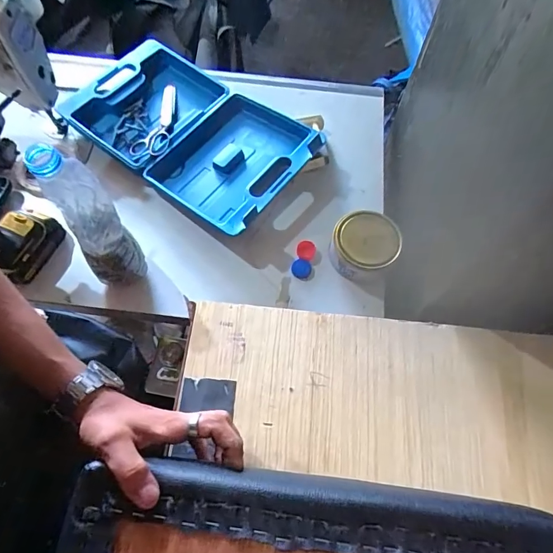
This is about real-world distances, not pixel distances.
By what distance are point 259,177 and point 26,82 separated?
1.248ft

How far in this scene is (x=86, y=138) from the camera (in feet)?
2.39

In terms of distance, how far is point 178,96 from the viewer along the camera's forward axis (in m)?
0.79

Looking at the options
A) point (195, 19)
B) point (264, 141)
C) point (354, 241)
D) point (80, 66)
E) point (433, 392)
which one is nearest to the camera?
point (433, 392)

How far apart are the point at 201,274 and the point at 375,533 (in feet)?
1.45

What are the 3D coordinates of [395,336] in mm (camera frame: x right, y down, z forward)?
(145, 74, 494)

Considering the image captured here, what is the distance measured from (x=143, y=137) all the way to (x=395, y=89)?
1.07 m

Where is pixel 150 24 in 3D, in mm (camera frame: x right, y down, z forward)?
(-335, -668, 1089)

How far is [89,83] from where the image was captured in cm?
80.2

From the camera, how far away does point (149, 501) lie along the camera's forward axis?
0.30 metres

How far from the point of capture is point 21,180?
0.67 metres

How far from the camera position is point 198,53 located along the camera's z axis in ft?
3.69

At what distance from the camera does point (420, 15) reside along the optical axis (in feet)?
7.00

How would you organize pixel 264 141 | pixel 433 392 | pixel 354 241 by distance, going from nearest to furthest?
1. pixel 433 392
2. pixel 354 241
3. pixel 264 141

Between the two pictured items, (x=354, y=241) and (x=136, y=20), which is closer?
(x=354, y=241)

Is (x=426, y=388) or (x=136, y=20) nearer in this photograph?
(x=426, y=388)

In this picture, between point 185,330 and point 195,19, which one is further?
point 185,330

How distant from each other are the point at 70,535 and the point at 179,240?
0.44m

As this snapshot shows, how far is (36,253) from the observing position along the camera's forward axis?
594 millimetres

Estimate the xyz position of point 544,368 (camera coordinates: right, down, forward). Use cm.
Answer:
(31.8, 11.0, 48.2)

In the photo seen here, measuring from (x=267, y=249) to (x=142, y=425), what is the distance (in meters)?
0.37

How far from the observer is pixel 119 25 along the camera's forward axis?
112.8cm

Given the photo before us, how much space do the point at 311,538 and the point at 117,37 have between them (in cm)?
131.6
